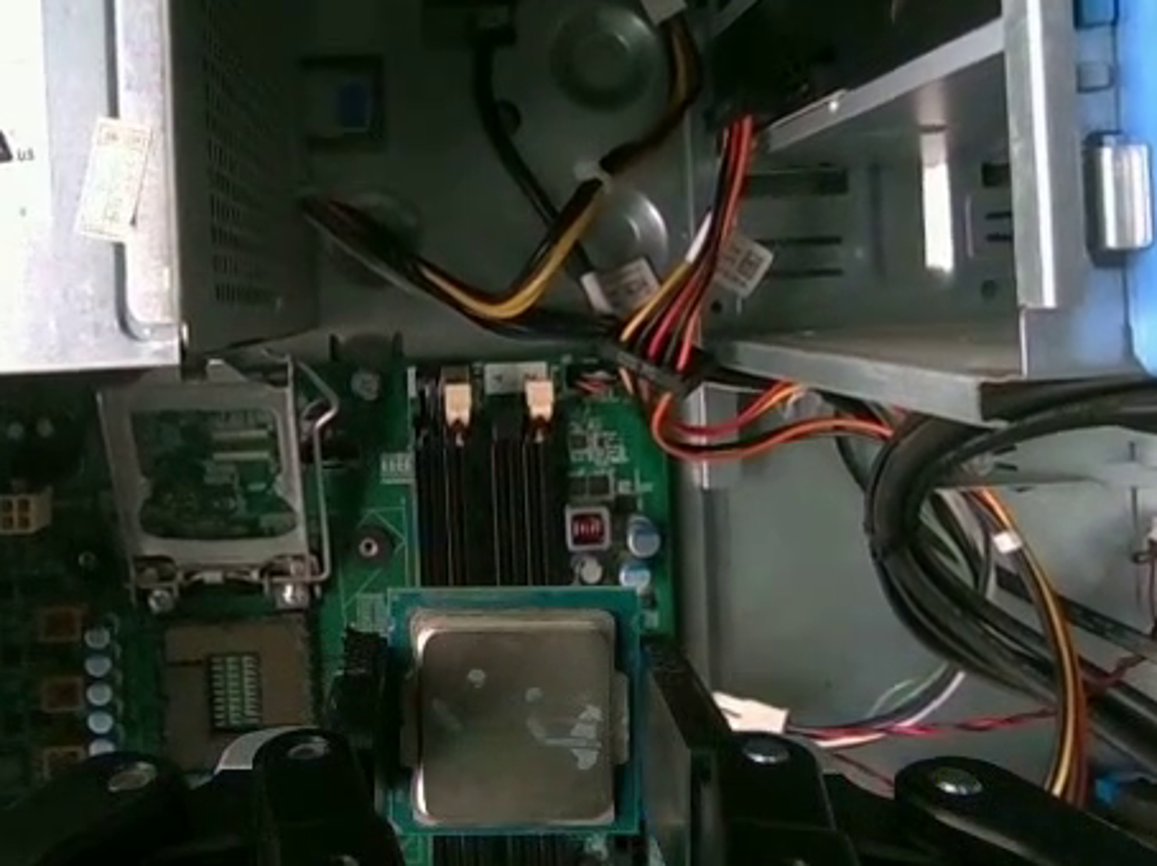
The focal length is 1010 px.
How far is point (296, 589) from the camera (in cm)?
26.4
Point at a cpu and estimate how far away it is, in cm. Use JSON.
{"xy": [516, 709], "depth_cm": 14.5}
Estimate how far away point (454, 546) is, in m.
0.26
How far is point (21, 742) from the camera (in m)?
0.26
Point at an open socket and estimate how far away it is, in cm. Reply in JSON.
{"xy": [235, 681], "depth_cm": 26.5}
